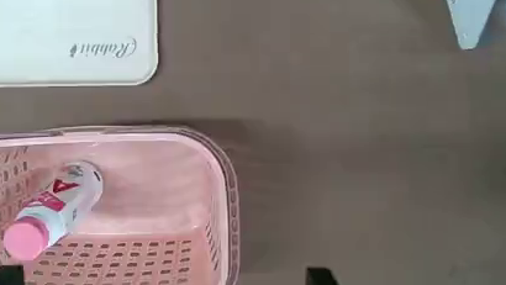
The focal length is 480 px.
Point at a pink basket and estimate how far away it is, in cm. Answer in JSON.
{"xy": [154, 253], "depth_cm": 61.1}
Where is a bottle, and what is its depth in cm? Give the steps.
Pixel: (49, 216)
Edges: (37, 195), (72, 230)
Size in pixels = √((72 − 37)² + (230 − 195)²) = 49 px
Real size ≈ 5.2 cm
Distance = focal length × real size ÷ size in pixels = 480 × 5.2 ÷ 49 = 50.9 cm
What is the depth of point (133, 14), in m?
0.615
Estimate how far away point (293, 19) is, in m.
0.612
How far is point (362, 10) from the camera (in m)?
0.607
